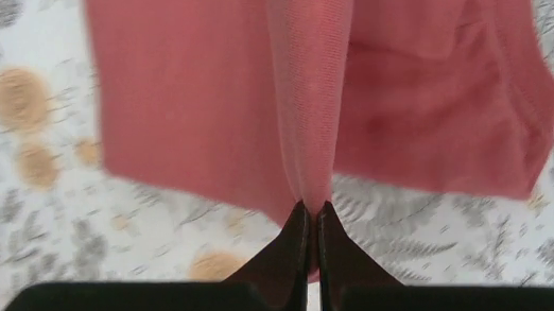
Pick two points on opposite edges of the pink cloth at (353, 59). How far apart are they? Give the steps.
Real size ≈ 25.5 cm
Edges: (96, 59), (541, 59)
Size in the image = 541 - 96 = 445 px
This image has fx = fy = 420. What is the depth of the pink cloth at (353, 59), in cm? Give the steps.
Depth = focal length × real size / size in the image = 420 × 25.5 / 445 = 24.1 cm
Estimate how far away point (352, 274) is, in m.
0.083
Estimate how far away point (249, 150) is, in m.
0.242
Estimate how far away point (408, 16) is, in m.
0.219
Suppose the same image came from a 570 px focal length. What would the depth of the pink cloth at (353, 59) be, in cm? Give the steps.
Depth = focal length × real size / size in the image = 570 × 25.5 / 445 = 32.7 cm
